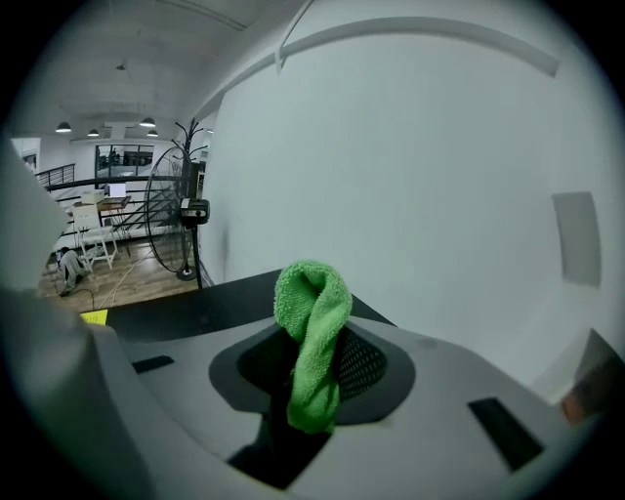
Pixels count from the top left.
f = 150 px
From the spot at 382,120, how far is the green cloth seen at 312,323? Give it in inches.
21.3 in
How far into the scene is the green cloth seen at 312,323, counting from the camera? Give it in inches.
3.3 in
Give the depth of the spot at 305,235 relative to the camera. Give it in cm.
58.1 cm
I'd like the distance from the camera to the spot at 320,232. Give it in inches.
21.1 in
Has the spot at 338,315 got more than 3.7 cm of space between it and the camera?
Yes
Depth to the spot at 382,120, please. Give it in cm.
34.0 cm
